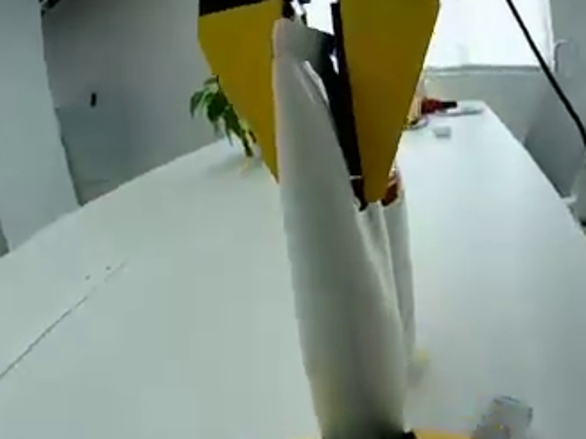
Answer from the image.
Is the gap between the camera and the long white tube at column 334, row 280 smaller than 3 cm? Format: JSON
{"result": false}
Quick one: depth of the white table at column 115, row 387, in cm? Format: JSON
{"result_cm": 26.0}
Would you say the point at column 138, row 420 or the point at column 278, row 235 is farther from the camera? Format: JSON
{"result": "point at column 278, row 235"}
